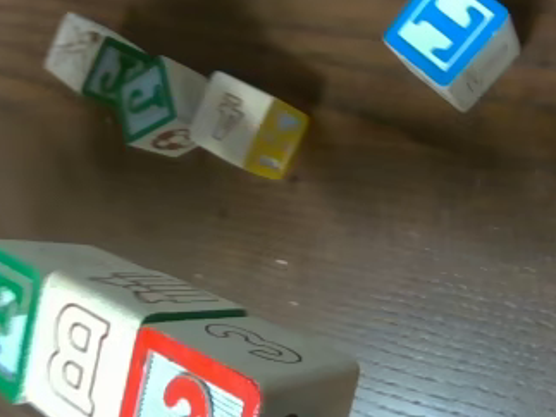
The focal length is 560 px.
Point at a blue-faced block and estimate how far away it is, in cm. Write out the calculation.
Pixel: (450, 37)
Endpoints: (410, 0), (499, 73)
Size in pixels = √((499 − 410)² + (73 − 0)²) = 115 px
Physical size ≈ 3.9 cm
Depth = focal length × physical size ÷ size in pixels = 560 × 3.9 ÷ 115 = 19.0 cm
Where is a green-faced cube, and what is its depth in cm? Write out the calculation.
Pixel: (164, 87)
Endpoints: (150, 150), (168, 59)
Size in pixels = √((168 − 150)² + (150 − 59)²) = 93 px
Physical size ≈ 3.9 cm
Depth = focal length × physical size ÷ size in pixels = 560 × 3.9 ÷ 93 = 23.5 cm
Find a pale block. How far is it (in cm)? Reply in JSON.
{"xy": [236, 381], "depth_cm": 8.4}
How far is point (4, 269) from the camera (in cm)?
12.1
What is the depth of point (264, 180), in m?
0.241
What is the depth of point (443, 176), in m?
0.206
